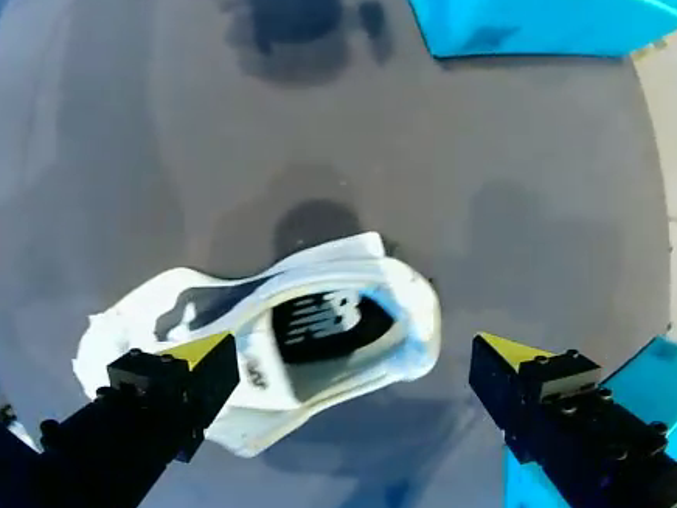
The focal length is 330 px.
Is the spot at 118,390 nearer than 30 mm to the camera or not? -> no
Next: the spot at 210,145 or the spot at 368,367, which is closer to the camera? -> The spot at 368,367 is in front.
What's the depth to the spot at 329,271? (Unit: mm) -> Its depth is about 180 mm.
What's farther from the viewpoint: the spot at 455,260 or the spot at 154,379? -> The spot at 455,260 is the farther one.
